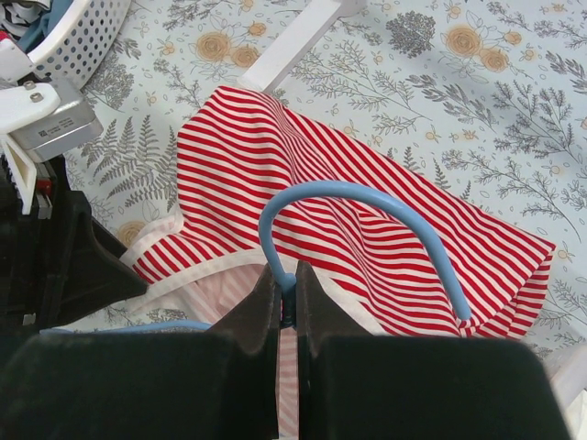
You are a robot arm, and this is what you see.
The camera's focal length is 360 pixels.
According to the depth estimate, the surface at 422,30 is 41.6 cm from the camera.
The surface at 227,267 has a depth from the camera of 30.7 cm.
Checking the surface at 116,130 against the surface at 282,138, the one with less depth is the surface at 282,138.
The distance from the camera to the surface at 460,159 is 38.1 cm.
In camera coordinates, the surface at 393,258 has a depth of 31.4 cm.
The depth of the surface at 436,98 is 39.7 cm.
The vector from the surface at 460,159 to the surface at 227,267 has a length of 26.7 cm.
